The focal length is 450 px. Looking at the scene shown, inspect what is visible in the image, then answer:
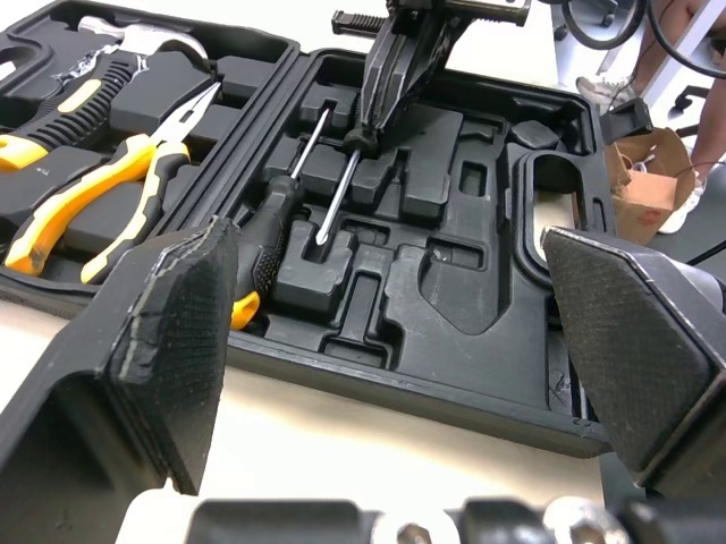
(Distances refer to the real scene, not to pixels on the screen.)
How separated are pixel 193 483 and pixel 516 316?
0.148 m

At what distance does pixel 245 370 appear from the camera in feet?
0.595

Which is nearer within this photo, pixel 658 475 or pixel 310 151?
pixel 658 475

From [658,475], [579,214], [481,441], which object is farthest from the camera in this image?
[579,214]

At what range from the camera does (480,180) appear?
26.7cm

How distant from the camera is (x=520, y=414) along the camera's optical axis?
0.153 m

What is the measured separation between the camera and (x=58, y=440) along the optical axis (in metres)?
0.054

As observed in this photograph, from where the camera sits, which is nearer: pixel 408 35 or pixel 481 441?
pixel 481 441

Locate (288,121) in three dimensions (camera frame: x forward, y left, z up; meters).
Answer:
(0.256, 0.043, 0.086)

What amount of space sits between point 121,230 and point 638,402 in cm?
20.5

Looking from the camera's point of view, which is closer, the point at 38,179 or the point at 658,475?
the point at 658,475

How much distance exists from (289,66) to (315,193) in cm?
10.3

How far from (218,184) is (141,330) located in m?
0.169

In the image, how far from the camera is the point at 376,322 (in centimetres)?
19.4

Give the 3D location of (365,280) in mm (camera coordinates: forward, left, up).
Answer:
(210, -1, -4)

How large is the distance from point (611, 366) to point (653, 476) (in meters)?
0.018

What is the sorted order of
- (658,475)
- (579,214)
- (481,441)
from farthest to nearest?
(579,214) → (481,441) → (658,475)

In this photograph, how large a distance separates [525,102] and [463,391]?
20.7cm

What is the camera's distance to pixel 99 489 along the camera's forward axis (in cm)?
6.0

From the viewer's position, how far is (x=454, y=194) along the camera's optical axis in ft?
0.816

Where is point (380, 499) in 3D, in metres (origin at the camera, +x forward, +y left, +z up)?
(0.162, -0.006, -0.083)

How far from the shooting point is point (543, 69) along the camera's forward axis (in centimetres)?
39.4

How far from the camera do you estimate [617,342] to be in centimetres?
7.5
